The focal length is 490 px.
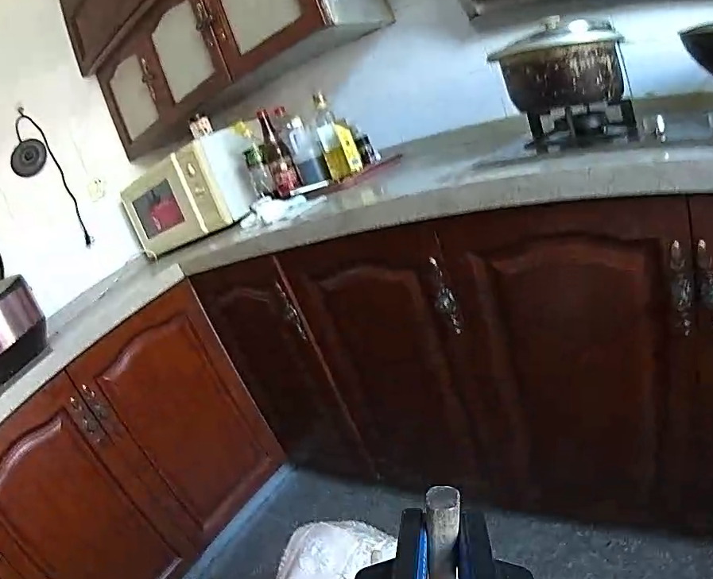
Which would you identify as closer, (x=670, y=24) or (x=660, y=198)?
(x=660, y=198)

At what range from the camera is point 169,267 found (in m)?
1.296

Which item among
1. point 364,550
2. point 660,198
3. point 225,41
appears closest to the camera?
point 364,550

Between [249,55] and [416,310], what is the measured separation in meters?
0.842

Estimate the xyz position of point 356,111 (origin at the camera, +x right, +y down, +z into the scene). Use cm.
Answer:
(-1.5, -54.9, 143.7)

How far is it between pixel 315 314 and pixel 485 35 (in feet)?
2.681

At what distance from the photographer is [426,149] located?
1.352 m

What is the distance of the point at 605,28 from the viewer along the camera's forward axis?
0.680 m

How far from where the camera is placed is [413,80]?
1.284 metres

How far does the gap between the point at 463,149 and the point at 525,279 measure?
48.4 centimetres

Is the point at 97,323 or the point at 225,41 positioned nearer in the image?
the point at 97,323

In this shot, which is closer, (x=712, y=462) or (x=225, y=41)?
(x=712, y=462)

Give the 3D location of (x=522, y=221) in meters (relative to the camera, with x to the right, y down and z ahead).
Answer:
(0.242, -0.109, 0.702)

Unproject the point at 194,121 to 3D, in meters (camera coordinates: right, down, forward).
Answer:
(-0.508, -0.540, 1.413)

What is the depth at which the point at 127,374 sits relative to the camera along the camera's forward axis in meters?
1.157

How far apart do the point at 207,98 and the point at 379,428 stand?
1069 mm

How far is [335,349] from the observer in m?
1.103

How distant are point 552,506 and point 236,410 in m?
0.925

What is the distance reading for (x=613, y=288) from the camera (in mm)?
658

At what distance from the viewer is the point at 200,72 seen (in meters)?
1.315

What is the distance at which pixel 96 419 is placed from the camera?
42.36 inches

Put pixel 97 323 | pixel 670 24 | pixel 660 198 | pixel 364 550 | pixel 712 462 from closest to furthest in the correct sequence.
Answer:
pixel 364 550, pixel 660 198, pixel 712 462, pixel 670 24, pixel 97 323

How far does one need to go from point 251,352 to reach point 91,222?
0.862 meters
